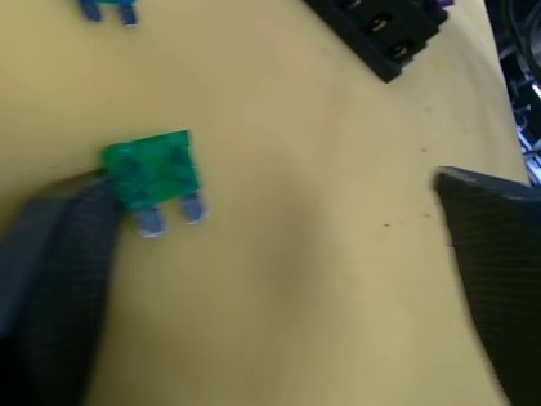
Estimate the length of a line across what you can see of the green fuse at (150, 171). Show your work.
Actual size ≈ 1.8 cm
Opposite edges: (143, 138), (164, 233)
Apparent size = √((164 − 143)² + (233 − 138)²) = 97 px
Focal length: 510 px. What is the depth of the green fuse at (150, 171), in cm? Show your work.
Depth = focal length × actual size ÷ apparent size = 510 × 1.8 ÷ 97 = 9.5 cm
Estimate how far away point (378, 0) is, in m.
0.197
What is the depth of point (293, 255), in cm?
11.6
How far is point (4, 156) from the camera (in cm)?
8.2
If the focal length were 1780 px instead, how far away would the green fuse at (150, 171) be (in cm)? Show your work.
Depth = focal length × actual size ÷ apparent size = 1780 × 1.8 ÷ 97 = 33.0 cm
